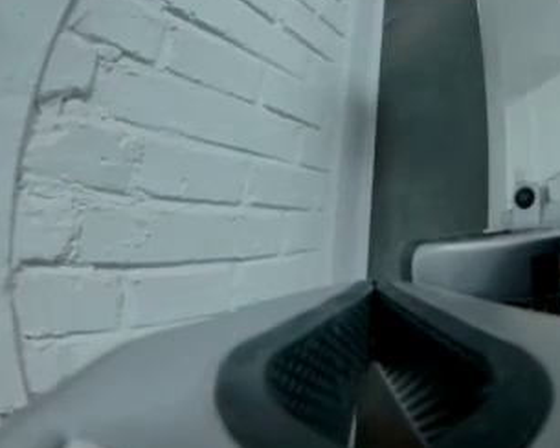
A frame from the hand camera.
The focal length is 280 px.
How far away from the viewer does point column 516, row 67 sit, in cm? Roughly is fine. About 192 centimetres.
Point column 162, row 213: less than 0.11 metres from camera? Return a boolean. False
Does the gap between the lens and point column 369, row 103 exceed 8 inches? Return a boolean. True
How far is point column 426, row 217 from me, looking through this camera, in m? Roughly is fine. About 0.38 metres.
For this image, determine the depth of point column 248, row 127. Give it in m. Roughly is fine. About 0.32 metres.
